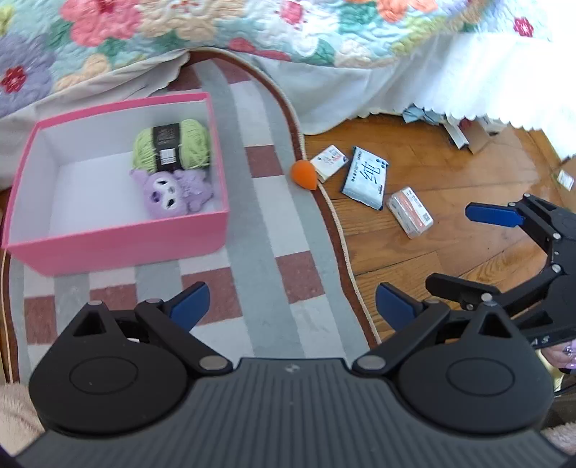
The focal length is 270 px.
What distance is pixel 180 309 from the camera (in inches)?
4.09

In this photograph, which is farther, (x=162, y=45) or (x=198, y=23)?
(x=162, y=45)

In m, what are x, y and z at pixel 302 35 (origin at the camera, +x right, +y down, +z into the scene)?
(0.018, -0.287, 0.341)

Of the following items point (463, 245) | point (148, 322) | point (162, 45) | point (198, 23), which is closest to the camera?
point (148, 322)

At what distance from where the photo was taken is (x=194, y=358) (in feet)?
0.202

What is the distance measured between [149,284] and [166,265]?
0.034 m

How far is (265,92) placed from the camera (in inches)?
16.95

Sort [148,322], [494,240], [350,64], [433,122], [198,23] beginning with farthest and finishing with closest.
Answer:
[433,122] > [494,240] > [350,64] > [198,23] > [148,322]

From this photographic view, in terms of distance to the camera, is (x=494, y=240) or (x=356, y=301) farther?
(x=494, y=240)

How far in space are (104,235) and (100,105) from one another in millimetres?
204

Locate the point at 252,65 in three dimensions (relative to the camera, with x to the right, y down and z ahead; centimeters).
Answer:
(-6.1, -25.2, 37.6)

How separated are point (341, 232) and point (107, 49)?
1.630ft

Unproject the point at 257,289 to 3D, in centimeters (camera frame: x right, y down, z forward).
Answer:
(-4.4, 9.0, 34.9)

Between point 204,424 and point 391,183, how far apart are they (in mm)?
547

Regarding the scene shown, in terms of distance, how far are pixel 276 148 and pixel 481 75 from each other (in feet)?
1.523

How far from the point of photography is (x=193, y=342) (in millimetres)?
69

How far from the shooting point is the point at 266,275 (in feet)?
1.185

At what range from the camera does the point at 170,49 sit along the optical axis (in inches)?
13.37

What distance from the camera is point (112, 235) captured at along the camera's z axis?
0.761 ft

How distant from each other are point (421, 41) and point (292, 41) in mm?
224

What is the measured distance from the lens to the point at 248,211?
0.400m

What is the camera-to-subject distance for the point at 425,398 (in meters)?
0.045

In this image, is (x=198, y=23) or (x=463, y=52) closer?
(x=198, y=23)
